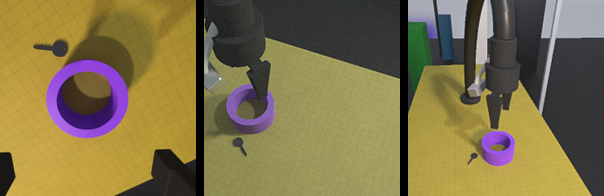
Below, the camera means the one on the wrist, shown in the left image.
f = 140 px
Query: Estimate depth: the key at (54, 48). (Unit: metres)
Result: about 0.192 metres
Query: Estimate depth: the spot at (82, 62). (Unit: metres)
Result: about 0.158 metres
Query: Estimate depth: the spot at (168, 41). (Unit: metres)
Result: about 0.209 metres
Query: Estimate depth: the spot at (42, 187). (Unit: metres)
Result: about 0.265 metres
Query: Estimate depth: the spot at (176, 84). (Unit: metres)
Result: about 0.230 metres
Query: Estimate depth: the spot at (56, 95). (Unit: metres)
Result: about 0.166 metres
